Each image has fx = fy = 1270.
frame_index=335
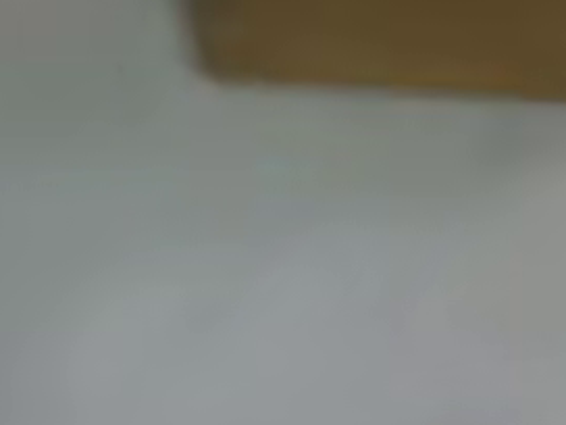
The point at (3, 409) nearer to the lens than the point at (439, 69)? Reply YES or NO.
NO.
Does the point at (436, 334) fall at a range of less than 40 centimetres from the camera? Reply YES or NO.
YES.
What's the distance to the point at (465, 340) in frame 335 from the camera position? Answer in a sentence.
The point at (465, 340) in frame 335 appears at a camera distance of 21.7 centimetres.
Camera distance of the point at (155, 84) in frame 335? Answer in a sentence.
The point at (155, 84) in frame 335 is at a depth of 18.8 centimetres.
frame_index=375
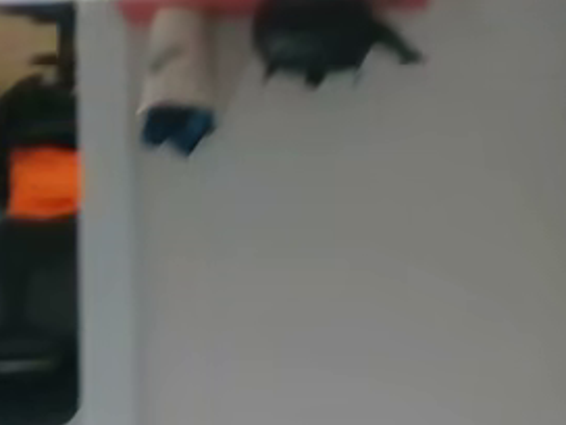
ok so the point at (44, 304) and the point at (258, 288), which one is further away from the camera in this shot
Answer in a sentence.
Looking at the point at (44, 304) and the point at (258, 288), the one further back is the point at (44, 304).
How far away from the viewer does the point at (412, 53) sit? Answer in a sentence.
Measured from the camera, the point at (412, 53) is 144.9 centimetres away.
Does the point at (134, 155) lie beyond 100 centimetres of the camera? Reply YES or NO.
YES.
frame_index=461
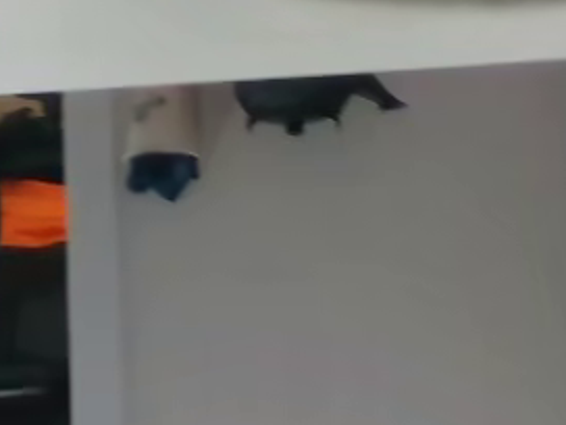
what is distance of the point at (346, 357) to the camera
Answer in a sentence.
In this image, the depth of the point at (346, 357) is roughly 147.2 centimetres.
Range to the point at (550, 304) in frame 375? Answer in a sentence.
The photo places the point at (550, 304) in frame 375 at a depth of 142.5 centimetres.
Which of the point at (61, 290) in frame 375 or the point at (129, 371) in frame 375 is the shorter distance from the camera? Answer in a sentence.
For the point at (61, 290) in frame 375 versus the point at (129, 371) in frame 375, closer to the camera is the point at (129, 371) in frame 375.
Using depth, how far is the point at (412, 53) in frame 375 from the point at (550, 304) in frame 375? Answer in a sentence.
The actual distance between the point at (412, 53) in frame 375 and the point at (550, 304) in frame 375 is close to 32.2 centimetres.
